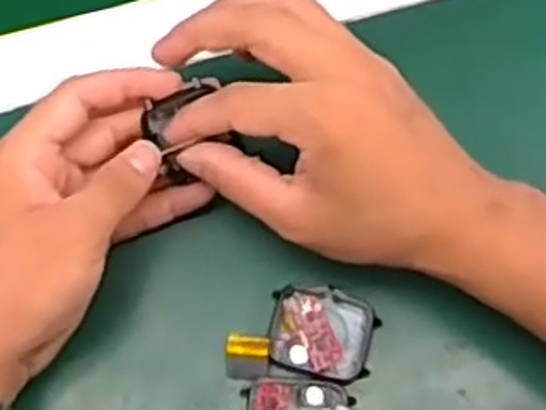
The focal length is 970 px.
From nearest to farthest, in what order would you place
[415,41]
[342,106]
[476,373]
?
[342,106], [476,373], [415,41]

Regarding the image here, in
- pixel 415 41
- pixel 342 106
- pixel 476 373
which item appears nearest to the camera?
pixel 342 106

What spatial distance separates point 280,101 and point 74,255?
10.0 cm

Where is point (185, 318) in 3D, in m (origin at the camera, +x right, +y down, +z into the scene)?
(-0.040, 0.051, 0.441)

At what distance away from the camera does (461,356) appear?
0.44 metres

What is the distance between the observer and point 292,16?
385 millimetres

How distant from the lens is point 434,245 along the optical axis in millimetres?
386

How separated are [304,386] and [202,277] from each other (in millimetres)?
69

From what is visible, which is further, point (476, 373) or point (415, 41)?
point (415, 41)

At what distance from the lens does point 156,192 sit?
16.90 inches

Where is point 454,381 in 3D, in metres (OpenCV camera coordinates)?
(0.079, 0.077, 0.431)

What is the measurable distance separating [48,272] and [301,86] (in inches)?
4.76

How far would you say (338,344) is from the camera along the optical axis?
16.74 inches

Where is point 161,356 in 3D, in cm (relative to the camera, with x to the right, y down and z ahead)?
(-5.0, 6.7, 43.5)

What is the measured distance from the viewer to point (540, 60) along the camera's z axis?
19.66 inches

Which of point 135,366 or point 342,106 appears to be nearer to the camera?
point 342,106

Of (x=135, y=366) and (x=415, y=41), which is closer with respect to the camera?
(x=135, y=366)

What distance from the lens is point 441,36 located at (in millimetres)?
494

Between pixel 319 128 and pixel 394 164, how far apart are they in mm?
33

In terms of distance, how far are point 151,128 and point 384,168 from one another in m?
0.10

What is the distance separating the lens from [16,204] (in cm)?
38.0

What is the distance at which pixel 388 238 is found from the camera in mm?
383

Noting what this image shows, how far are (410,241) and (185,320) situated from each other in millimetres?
116
